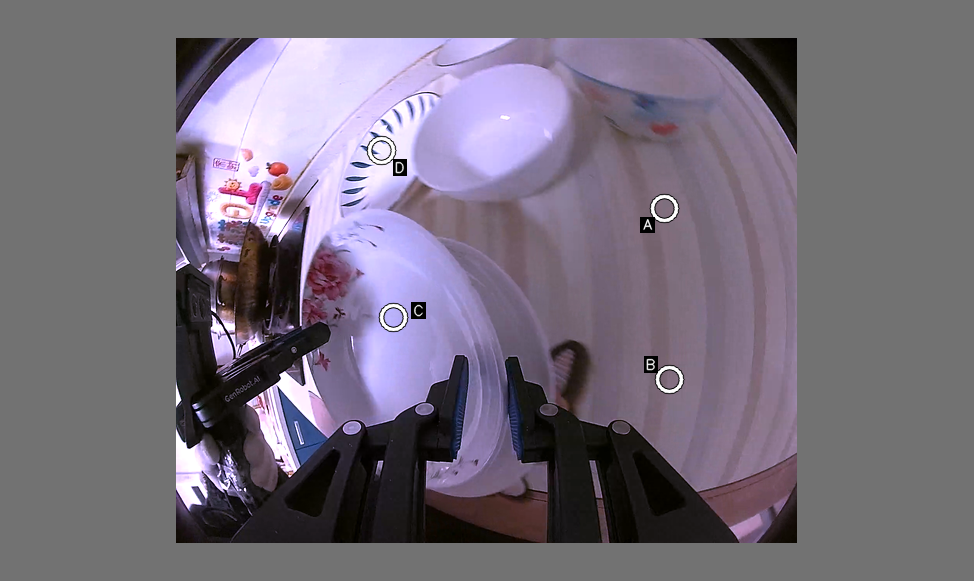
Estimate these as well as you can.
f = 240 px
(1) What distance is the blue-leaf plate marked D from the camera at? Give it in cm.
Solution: 25.4cm
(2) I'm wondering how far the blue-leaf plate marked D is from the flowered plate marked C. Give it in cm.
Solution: 24.8cm
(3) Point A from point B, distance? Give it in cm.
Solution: 10.8cm
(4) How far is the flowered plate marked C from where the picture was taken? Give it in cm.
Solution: 15.2cm
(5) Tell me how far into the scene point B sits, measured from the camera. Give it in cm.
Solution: 10.9cm
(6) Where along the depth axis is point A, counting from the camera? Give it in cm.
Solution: 11.2cm
